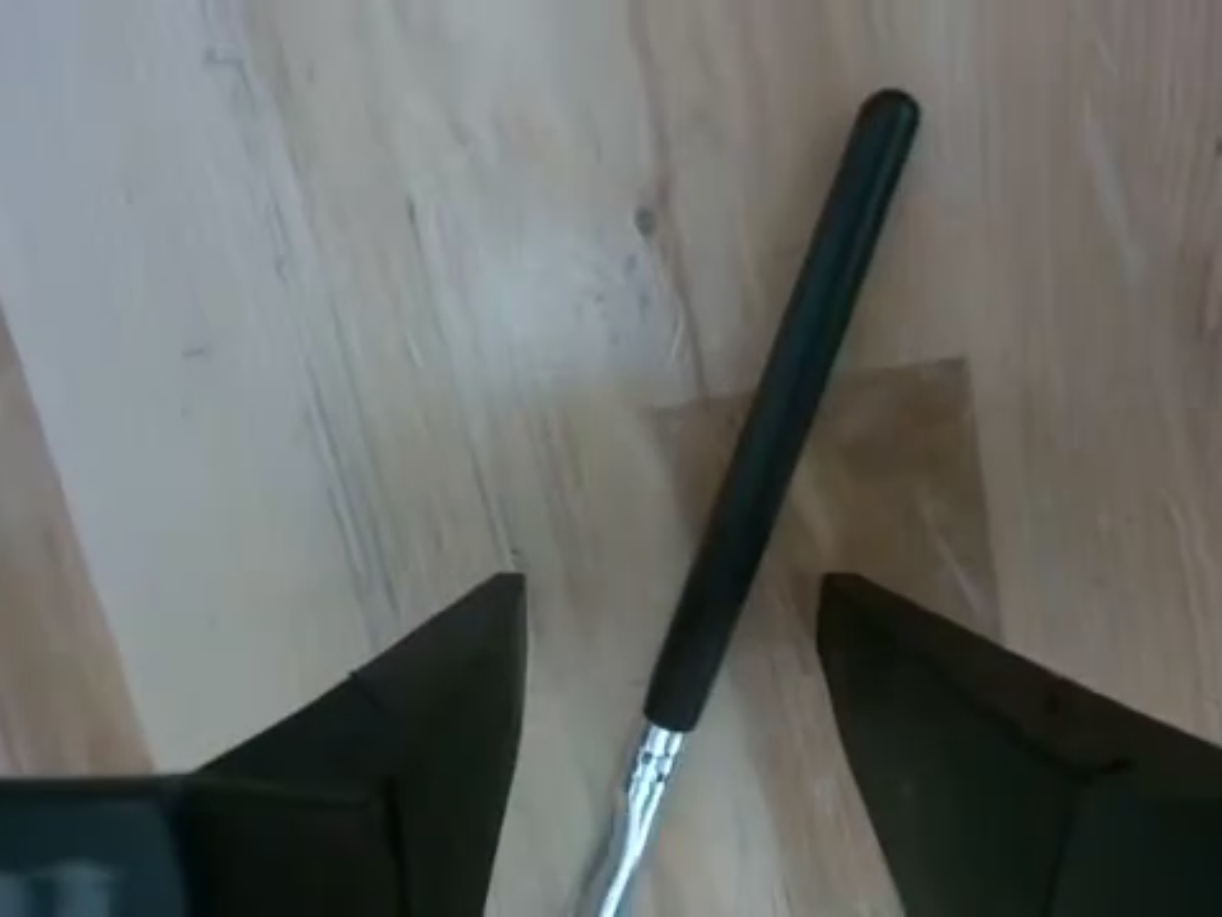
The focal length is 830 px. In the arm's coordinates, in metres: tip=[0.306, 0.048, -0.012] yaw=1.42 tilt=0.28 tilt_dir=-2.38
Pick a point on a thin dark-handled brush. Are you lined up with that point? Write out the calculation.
Thin dark-handled brush: pixel (775, 419)
Where the gripper would land: (691, 610)
Error right in the image ~ 0.010 m
Error up in the image ~ 0.027 m
Image right, in the arm's axes = (cos(yaw), sin(yaw)) = (cos(1.42), sin(1.42)) = (0.150, 0.989)
Image up, in the arm's axes = (-sin(yaw), cos(yaw)) = (-0.989, 0.150)
Move = error right * image right + error up * image up = 0.010 * (0.150, 0.989) + 0.027 * (-0.989, 0.150) = (-0.025, 0.014) m
Goal = tip + move = (0.306, 0.048) + (-0.025, 0.014) = (0.281, 0.062) m
Length of the move = sqrt((-0.025)**2 + 0.014**2) = 0.029 m
Lined up (within 0.02 m)? 0.029 >= 0.02, so no
